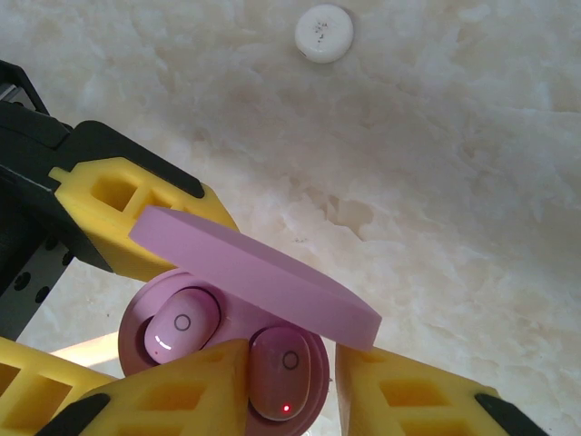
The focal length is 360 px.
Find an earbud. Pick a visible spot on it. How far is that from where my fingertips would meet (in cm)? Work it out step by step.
Where the fingertips would meet: pixel (293, 356), depth ≈ 9.3 cm
Earbud: pixel (186, 320), depth ≈ 9.0 cm
Ahead = object depth - fingertip depth = 9.0 - 9.3 = -0.3 cm
Right of the fingertips ≈ -2.7 cm
Down from the fingertips ≈ -1.1 cm
Distance = sqrt(ahead^2 + right^2 + down^2) = sqrt((-0.3)^2 + (-2.7)^2 + (-1.1)^2) = 2.9 cm
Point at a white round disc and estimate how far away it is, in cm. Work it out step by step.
Pixel: (323, 32)
Edges: (295, 34), (352, 34)
Apparent span = 352 - 295 = 57 px
Real span ≈ 4.8 cm
Distance = focal length * real span / apparent span = 360 * 4.8 / 57 = 30.3 cm
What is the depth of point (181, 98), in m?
0.325
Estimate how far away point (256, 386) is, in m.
0.086
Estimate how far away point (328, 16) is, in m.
0.296
